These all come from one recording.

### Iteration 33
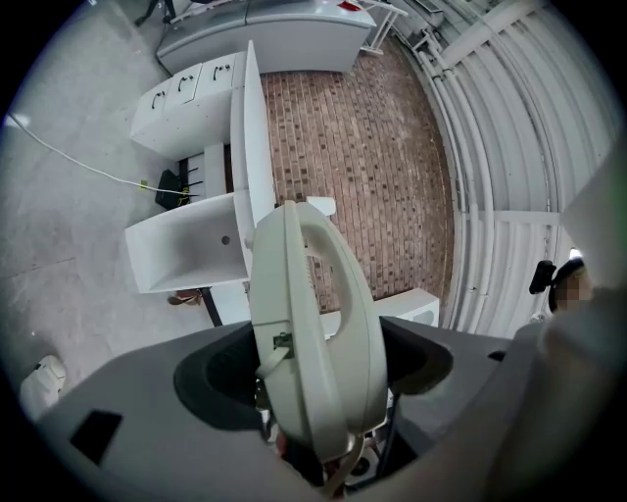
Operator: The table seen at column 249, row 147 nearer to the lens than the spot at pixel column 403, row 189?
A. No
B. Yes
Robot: B. Yes
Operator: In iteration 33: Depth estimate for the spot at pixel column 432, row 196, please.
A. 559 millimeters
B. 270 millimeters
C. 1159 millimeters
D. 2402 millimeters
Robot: C. 1159 millimeters
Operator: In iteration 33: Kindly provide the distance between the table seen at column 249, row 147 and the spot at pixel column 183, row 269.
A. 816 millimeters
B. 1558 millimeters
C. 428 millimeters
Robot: A. 816 millimeters

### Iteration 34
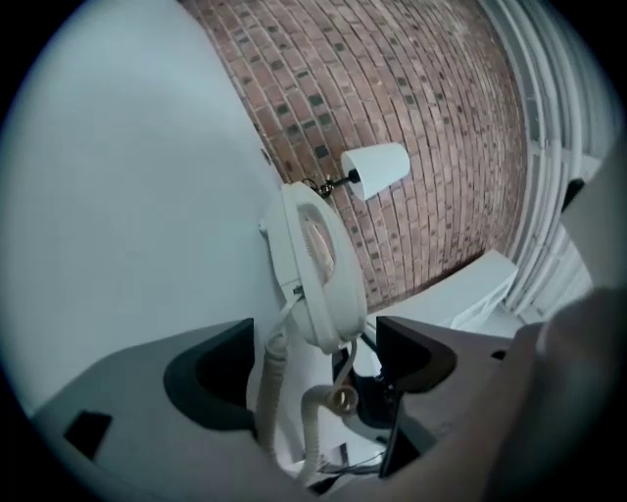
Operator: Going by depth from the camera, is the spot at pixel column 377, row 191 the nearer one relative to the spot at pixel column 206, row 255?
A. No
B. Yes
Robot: A. No
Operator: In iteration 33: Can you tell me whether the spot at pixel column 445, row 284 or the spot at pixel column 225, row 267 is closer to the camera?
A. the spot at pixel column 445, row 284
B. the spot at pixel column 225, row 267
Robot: B. the spot at pixel column 225, row 267
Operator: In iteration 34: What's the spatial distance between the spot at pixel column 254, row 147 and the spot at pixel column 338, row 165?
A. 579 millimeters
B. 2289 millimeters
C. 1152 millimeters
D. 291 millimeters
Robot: D. 291 millimeters
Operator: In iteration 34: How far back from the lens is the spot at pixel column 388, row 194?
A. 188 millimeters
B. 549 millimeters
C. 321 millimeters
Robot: B. 549 millimeters
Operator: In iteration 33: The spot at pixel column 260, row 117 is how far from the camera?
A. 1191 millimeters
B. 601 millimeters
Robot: B. 601 millimeters
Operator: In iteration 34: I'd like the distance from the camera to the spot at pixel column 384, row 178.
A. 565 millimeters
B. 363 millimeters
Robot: B. 363 millimeters
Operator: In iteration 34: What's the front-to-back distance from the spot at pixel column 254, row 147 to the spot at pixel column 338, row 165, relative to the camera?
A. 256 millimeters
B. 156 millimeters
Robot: B. 156 millimeters
